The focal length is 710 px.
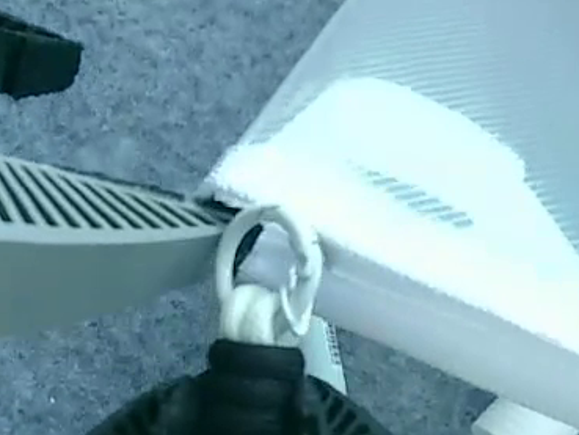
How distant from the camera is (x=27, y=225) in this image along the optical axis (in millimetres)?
94

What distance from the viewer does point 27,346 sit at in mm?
206

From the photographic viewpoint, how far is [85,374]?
0.201 metres

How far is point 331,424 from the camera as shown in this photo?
106mm

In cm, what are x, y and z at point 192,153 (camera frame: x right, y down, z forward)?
(-3.2, -2.1, 23.2)

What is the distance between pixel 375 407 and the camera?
0.193m

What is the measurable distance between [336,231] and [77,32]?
170mm

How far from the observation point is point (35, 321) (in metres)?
0.099

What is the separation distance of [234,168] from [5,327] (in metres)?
0.053

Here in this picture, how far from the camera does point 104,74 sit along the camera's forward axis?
0.813 feet

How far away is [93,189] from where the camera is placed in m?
0.110

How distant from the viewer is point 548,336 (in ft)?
0.406

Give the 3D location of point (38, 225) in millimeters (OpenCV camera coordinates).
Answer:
(-34, 1, 95)

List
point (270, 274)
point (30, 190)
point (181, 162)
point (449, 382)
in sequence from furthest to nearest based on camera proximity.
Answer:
point (181, 162) > point (449, 382) > point (270, 274) > point (30, 190)

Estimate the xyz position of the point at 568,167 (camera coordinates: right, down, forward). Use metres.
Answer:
(0.081, -0.014, 0.209)

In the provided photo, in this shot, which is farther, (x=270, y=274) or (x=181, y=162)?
(x=181, y=162)

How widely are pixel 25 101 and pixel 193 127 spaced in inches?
2.36

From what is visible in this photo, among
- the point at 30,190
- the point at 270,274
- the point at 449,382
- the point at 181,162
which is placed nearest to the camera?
the point at 30,190

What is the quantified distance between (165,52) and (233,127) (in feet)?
0.132

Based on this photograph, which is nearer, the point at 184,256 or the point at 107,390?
the point at 184,256

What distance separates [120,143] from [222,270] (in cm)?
12.4

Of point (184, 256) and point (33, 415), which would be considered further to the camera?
point (33, 415)

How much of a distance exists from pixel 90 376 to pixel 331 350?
0.070 metres
